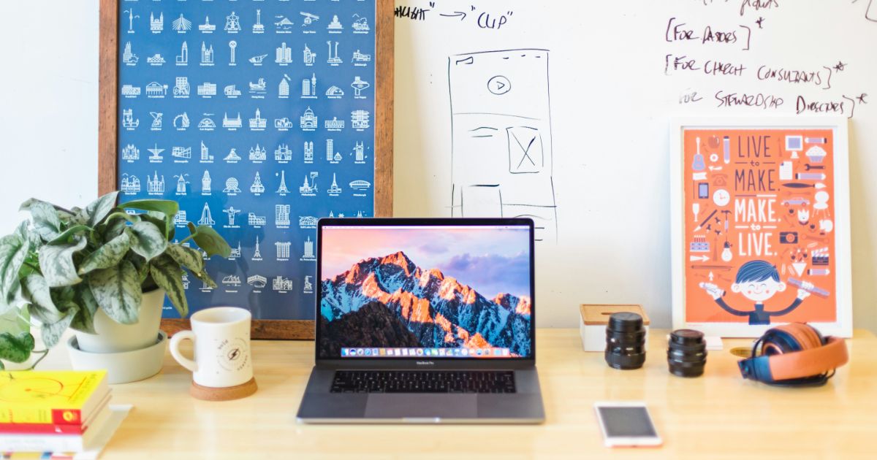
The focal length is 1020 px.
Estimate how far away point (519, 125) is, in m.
1.797
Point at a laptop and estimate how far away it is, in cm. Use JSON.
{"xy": [424, 323], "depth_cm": 161.8}
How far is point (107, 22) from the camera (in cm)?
176.6
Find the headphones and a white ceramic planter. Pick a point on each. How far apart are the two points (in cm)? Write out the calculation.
Headphones: at (794, 356), depth ≈ 148.4 cm
White ceramic planter: at (123, 343), depth ≈ 156.0 cm
Offset in the image plane ≈ 100.4 cm
Depth offset = 156.0 − 148.4 = 7.6 cm
Total distance = √(offset in the image plane² + depth offset²) = √(100.4² + 7.6²) = 100.7 cm
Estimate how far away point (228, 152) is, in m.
1.777
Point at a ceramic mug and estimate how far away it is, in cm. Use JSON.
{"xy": [218, 347], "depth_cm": 149.0}
